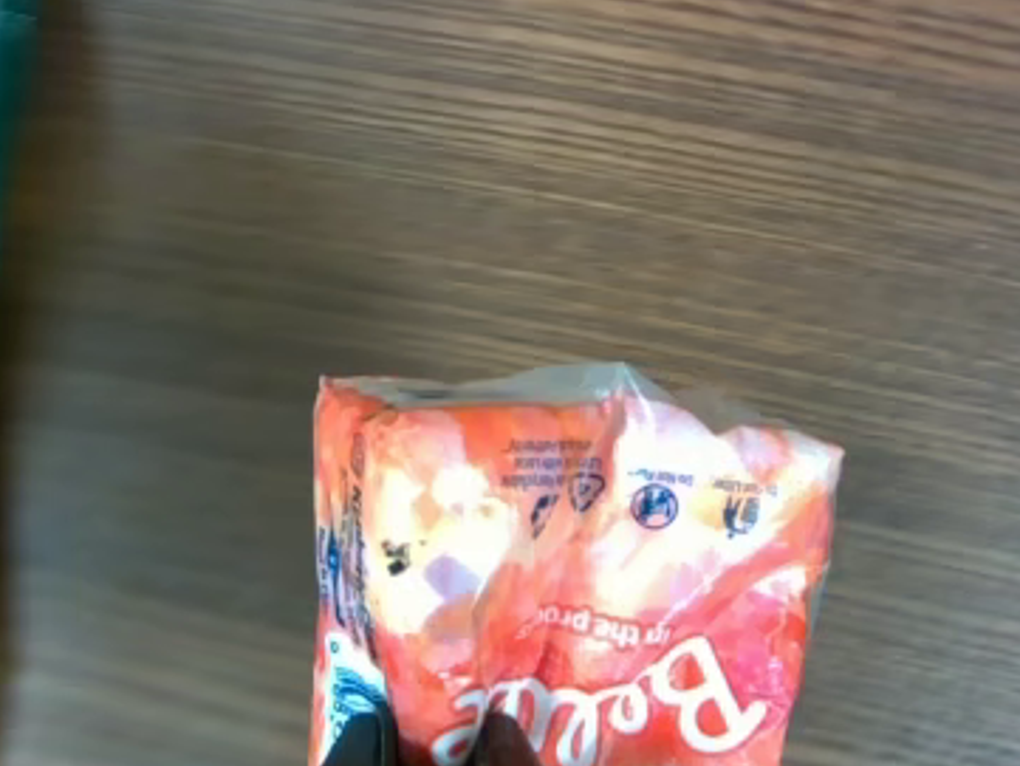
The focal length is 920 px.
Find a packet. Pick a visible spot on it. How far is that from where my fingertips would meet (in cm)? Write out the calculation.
Where the fingertips would meet: pixel (432, 759), depth ~ 9.5 cm
Packet: pixel (577, 532), depth ~ 9.7 cm
Ahead = object depth - fingertip depth = 9.7 - 9.5 = 0.2 cm
Right of the fingertips ~ 1.5 cm
Down from the fingertips ~ -2.3 cm
Total distance = sqrt(ahead**2 + right**2 + down**2) = sqrt(0.2**2 + 1.5**2 + (-2.3)**2) = 2.8 cm
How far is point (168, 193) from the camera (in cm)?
17.6
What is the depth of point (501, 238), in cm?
17.0
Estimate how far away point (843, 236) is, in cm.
16.3
